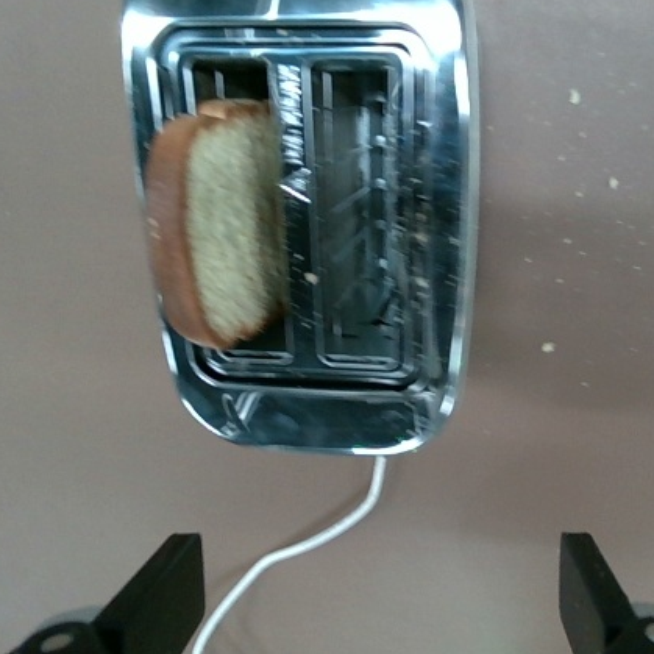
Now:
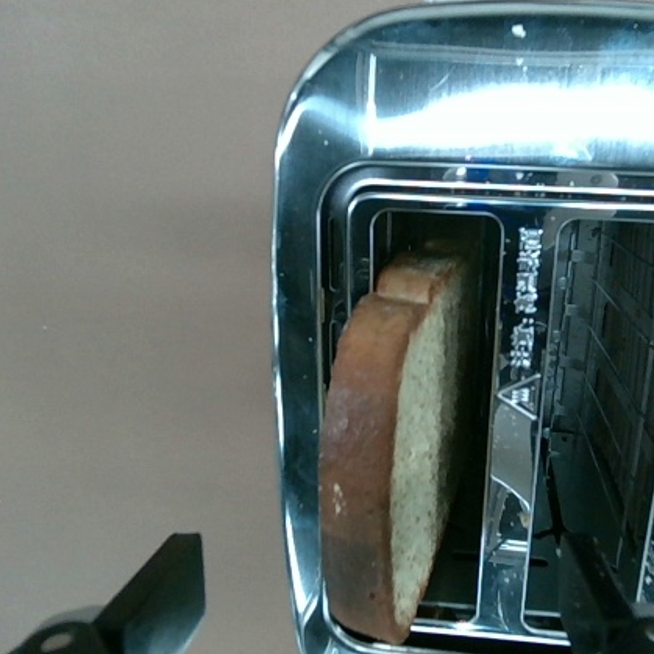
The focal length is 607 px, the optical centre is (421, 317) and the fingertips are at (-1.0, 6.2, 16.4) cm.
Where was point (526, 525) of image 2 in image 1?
[314, 284]
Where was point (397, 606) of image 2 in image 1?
[209, 315]
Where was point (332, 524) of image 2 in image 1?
[153, 246]
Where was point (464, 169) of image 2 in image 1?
[240, 27]
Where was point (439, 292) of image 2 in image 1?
[240, 117]
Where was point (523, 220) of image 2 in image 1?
[284, 62]
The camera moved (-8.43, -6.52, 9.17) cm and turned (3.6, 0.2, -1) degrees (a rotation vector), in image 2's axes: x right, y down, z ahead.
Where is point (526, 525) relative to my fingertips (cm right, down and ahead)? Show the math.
Same point in image 1: (314, 284)
Lens distortion: small
With the camera's turn undone = (314, 284) rotated by (-3.6, -0.2, 1) degrees = (312, 320)
Disparity in x = 312 − 526 = -214 px
Pixels from centre = 312 − 421 = -109 px
Depth = (focal length × move right − pixels from centre × move ahead) / disparity = (607 × (-8.43) − (-109) × 9.17) / (-214) = (-5117.01 − (-999.53)) / (-214) = -4117.48 / (-214) = 19.2 cm
Right of the camera = (x − centre x) × depth / focal length = (526 − 421) × 19.2 / 607 = 3.3 cm
Down from the camera = (y − centre y) × depth / focal length = (525 − 317) × 19.2 / 607 = 6.6 cm
From the fingertips = (right, down, depth) − fingertips = (3.3, 6.6, 19.2) − (-1.0, 6.2, 16.4) = (4.3, 0.4, 2.8) cm
Would closing now pinch that exact spot? no
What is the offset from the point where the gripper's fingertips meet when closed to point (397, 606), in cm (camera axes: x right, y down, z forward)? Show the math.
Same point in image 1: (209, 315)
Lens distortion: small
With the camera's turn undone = (209, 315) rotated by (-3.6, -0.2, 1) degrees = (206, 349)
Disparity in y = 349 − 606 = -257 px
Pixels from centre = 349 − 317 = 32 px
Depth = (focal length × move down − pixels from centre × move ahead) / disparity = (607 × (-6.52) − 32 × 9.17) / (-257) = (-3957.64 − 293.44) / (-257) = -4251.08 / (-257) = 16.5 cm
Right of the camera = (x − centre x) × depth / focal length = (397 − 421) × 16.5 / 607 = -0.7 cm
Down from the camera = (y − centre y) × depth / focal length = (606 − 317) × 16.5 / 607 = 7.9 cm
From the fingertips = (right, down, depth) − fingertips = (-0.7, 7.9, 16.5) − (-1.0, 6.2, 16.4) = (0.3, 1.7, 0.1) cm
Would closing now pinch that exact spot? maybe
